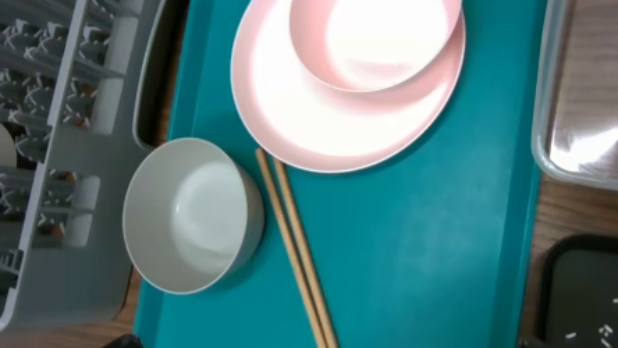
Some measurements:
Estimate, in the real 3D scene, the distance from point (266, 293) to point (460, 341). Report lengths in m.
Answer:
The direct distance between point (266, 293) and point (460, 341) works out to 0.153m.
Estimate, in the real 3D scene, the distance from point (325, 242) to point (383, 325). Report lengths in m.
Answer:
The direct distance between point (325, 242) and point (383, 325) works out to 0.075m.
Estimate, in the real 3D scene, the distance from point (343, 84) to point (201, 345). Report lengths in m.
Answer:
The direct distance between point (343, 84) and point (201, 345) works out to 0.249m.
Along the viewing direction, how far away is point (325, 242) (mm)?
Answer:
In this image, the depth of point (325, 242) is roughly 350mm.
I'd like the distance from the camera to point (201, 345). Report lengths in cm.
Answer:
Looking through the camera, point (201, 345) is about 38.3cm away.
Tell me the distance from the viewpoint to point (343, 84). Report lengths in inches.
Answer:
The estimated depth of point (343, 84) from the camera is 13.9in.
